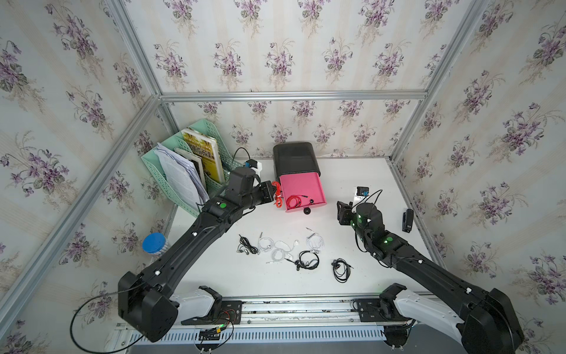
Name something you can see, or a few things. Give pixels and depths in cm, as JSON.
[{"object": "yellow book", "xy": [206, 147], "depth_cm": 93.5}, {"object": "black stapler", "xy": [407, 216], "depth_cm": 95.4}]
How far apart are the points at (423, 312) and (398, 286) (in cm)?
12.7
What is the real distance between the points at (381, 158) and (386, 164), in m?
0.053
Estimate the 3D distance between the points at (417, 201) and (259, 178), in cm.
89.2
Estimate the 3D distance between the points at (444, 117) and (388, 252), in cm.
69.3
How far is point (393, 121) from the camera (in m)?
1.098
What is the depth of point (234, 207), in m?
0.539
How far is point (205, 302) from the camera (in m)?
0.605
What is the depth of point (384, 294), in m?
0.690
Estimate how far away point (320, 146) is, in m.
1.226
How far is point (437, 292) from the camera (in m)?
0.480
